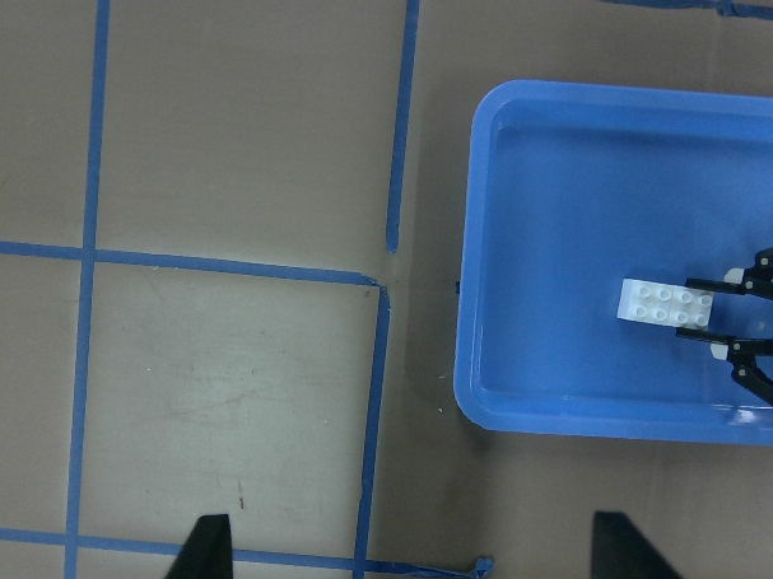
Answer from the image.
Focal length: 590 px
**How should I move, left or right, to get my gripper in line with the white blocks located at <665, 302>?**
Horizontally, the white blocks located at <665, 302> is offset from the gripper to the right.

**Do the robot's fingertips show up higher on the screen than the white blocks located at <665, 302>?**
No.

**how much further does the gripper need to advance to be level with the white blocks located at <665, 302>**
Along the gripper's pointing direction, the white blocks located at <665, 302> lies ahead of the fingertips by 0.308 metres.

